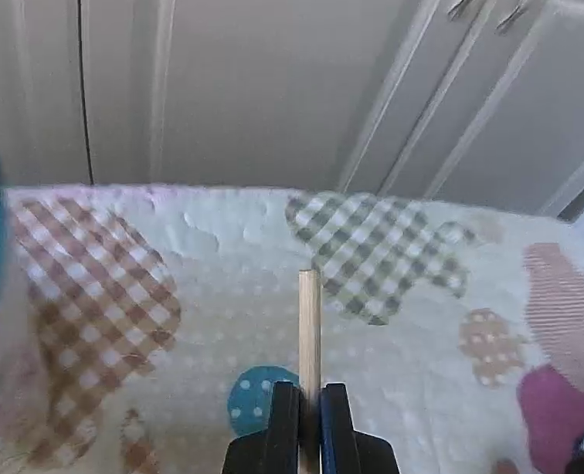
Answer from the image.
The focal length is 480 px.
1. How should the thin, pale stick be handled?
Hold it gently but firmly and avoid bending it, since something so slender could snap.
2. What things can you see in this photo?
A thin pale stick between dark gripper fingers, a pale patterned surface with checked and dotted shapes, grey panels behind it, and part of a pale and blue object at the left edge.
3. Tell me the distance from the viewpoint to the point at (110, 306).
22.6 centimeters
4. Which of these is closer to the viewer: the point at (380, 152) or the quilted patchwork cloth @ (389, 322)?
the quilted patchwork cloth @ (389, 322)
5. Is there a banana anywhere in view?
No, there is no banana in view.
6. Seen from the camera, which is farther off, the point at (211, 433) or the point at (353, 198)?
the point at (353, 198)
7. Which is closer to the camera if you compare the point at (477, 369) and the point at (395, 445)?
the point at (395, 445)
